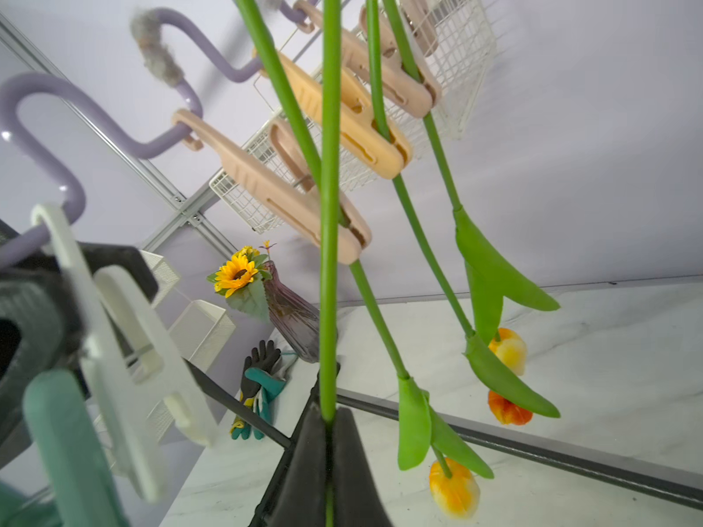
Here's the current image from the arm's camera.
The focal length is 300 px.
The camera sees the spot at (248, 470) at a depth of 55.6 centimetres.
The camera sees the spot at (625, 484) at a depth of 28.2 centimetres.
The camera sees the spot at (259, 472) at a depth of 53.5 centimetres.
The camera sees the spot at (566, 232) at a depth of 39.8 centimetres.
